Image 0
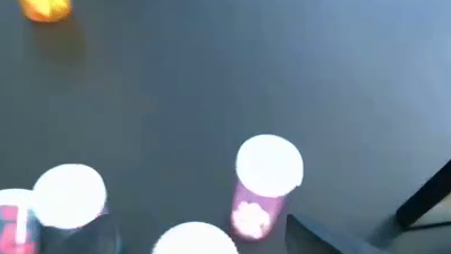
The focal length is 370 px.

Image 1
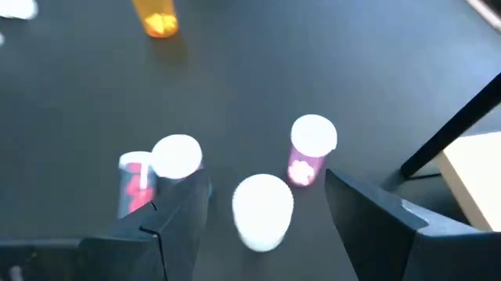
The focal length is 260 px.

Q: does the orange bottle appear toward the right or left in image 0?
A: Left.
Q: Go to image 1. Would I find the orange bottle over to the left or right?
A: Left.
